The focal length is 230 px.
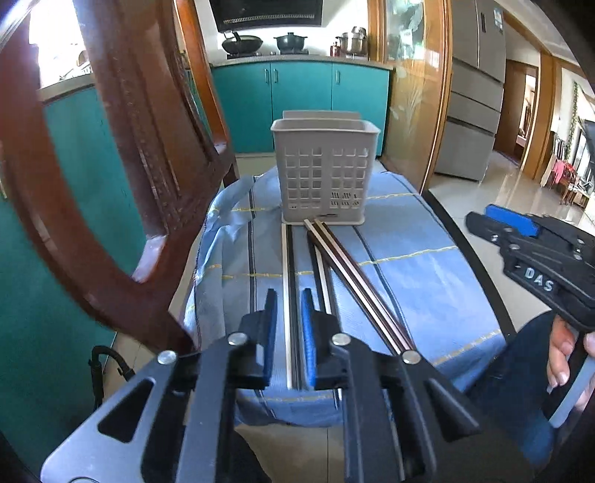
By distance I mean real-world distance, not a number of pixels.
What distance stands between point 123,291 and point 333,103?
1.651 m

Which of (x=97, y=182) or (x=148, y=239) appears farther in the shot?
(x=97, y=182)

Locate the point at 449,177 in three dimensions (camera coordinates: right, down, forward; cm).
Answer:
(134.8, -52.0, 151.3)

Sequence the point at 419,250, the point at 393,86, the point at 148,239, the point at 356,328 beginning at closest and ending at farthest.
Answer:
the point at 148,239 < the point at 356,328 < the point at 419,250 < the point at 393,86

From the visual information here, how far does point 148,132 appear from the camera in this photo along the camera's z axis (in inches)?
6.85

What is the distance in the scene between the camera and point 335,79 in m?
1.257

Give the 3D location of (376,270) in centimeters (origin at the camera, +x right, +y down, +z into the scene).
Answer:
(11.8, 4.1, 28.4)

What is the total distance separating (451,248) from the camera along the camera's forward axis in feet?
0.994

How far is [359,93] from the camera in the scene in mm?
1308

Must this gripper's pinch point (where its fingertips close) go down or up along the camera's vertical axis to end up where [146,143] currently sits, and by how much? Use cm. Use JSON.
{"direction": "up", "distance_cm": 12.6}

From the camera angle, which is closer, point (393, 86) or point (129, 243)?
point (129, 243)

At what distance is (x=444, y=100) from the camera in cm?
75.9

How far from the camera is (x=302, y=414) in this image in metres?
0.187

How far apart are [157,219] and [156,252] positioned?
0.108 feet

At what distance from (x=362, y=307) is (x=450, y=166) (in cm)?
185.2

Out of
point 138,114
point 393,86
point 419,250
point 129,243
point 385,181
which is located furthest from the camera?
point 393,86

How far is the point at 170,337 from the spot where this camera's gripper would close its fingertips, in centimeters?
12.6

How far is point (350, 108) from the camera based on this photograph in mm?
1392

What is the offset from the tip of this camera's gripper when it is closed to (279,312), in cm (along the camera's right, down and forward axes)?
(-1.0, 4.7, 11.7)

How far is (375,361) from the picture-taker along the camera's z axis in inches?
2.48

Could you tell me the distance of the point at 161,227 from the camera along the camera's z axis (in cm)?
19.9

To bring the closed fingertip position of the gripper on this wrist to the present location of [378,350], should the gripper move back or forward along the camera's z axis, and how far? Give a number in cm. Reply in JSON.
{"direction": "forward", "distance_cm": 7.2}

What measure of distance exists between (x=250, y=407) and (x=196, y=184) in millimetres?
270

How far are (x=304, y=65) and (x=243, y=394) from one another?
1.667m

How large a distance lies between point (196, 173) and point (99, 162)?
53.6 cm

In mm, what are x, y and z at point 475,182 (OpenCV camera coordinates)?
(1688, -513, 1498)

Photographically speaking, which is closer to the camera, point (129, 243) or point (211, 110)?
point (211, 110)
